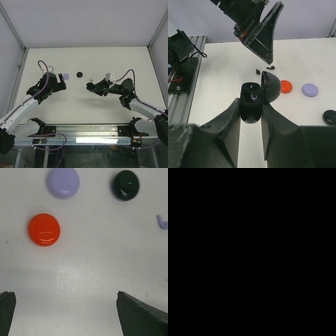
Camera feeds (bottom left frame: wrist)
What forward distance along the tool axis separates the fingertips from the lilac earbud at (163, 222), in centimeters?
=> 20.5 centimeters
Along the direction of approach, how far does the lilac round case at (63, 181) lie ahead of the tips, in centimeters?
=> 19.0 centimeters
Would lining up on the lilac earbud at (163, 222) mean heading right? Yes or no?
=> yes
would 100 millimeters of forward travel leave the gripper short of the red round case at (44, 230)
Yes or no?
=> yes
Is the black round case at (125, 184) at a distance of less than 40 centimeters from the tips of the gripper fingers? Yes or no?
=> yes
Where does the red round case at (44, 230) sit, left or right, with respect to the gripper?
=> left
